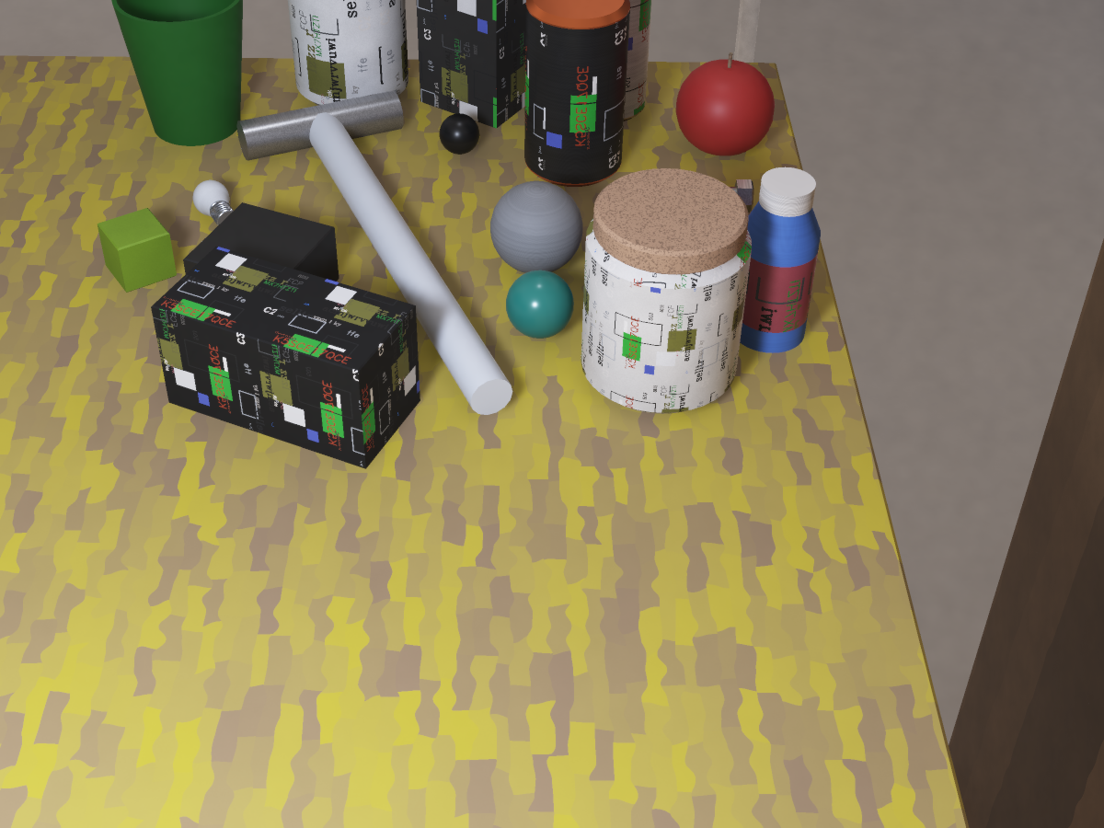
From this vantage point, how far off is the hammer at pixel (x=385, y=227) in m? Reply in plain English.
Its depth is about 0.958 m.
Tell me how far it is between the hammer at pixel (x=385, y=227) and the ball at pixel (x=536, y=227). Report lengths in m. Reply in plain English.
Around 0.099 m, point to point.
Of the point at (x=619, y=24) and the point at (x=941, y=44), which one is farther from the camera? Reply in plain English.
The point at (x=941, y=44) is the more distant one.
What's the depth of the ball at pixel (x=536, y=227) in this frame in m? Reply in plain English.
0.926 m from the camera.
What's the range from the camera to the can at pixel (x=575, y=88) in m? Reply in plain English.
Close to 0.988 m.
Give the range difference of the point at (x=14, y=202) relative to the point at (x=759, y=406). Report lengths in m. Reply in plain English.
Looks like 0.138 m.
